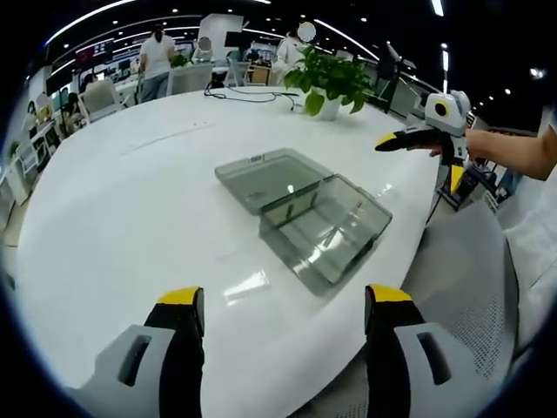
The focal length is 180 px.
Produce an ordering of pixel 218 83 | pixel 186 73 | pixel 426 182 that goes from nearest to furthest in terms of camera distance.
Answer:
pixel 426 182 < pixel 186 73 < pixel 218 83

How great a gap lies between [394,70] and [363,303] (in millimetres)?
2286

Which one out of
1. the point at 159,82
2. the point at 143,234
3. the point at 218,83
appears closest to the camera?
the point at 143,234

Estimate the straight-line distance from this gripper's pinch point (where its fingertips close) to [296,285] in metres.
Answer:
0.087

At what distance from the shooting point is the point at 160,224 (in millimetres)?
216

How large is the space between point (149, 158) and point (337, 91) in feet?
2.076

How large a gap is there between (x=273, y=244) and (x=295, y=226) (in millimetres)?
44

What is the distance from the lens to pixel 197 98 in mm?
681

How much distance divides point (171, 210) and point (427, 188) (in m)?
0.672

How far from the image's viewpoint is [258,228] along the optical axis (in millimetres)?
245

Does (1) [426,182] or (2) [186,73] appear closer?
(1) [426,182]

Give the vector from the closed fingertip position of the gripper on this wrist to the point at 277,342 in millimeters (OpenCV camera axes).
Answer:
(-9, 76, 31)

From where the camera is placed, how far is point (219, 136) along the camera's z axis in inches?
16.52

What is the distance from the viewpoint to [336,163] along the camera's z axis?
0.416m

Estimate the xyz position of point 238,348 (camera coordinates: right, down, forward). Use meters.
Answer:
(-0.042, 0.136, 0.136)

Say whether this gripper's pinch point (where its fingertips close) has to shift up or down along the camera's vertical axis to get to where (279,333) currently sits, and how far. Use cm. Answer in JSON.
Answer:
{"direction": "down", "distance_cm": 6.8}

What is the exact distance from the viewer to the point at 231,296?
0.570ft

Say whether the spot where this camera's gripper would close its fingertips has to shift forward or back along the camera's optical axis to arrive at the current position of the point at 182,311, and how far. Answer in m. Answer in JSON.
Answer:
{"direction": "back", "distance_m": 0.046}

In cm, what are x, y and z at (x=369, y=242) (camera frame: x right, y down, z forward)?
(10.4, 4.2, 20.0)

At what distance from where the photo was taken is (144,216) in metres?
0.217

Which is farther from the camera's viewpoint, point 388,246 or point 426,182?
point 426,182

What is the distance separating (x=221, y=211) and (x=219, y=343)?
17.6 cm

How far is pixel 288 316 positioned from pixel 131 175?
0.369 metres

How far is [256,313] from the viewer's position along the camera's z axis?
0.165m

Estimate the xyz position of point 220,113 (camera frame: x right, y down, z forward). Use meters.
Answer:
(-0.212, -0.323, 0.546)

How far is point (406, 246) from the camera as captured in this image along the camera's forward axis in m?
0.265
